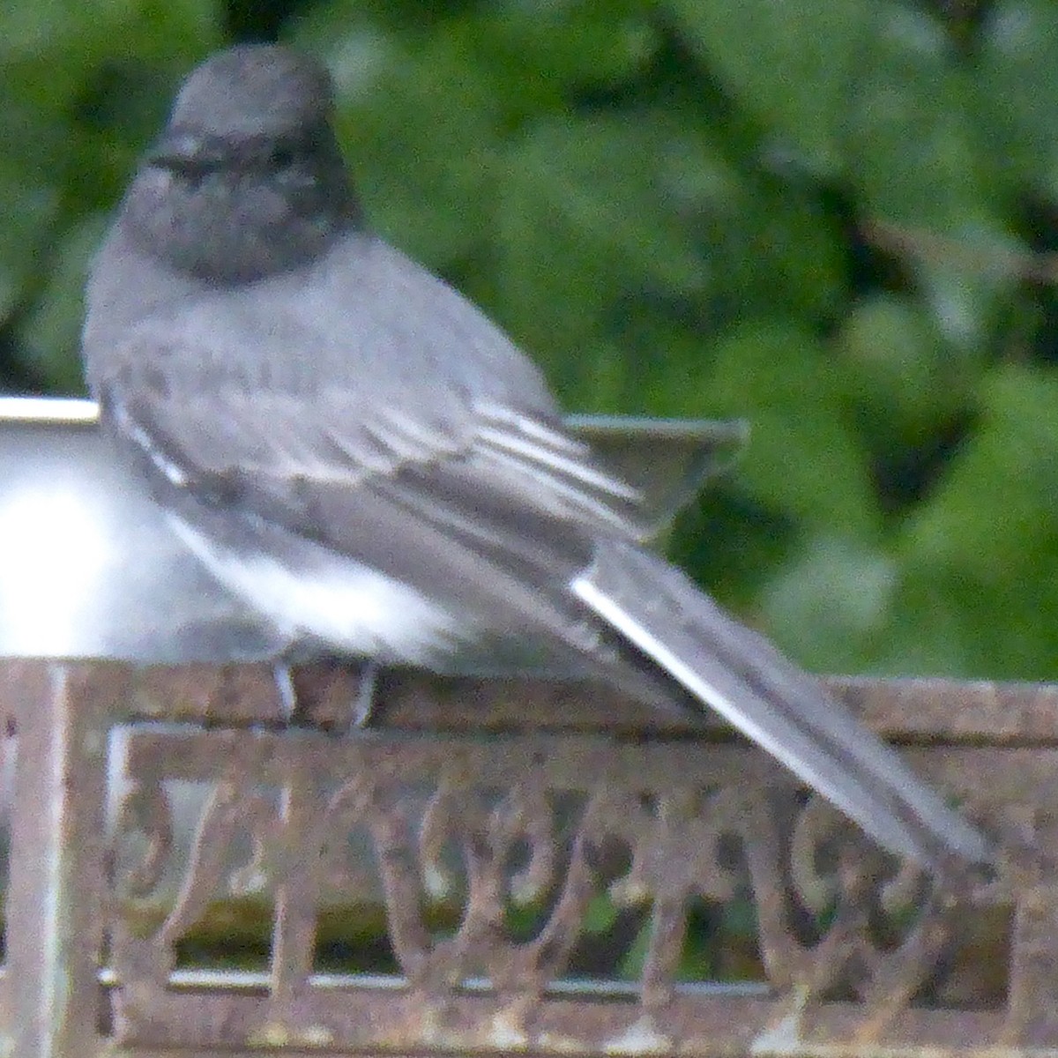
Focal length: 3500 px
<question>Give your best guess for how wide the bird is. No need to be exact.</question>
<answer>5 centimeters</answer>
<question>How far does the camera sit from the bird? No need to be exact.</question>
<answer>48 centimeters</answer>
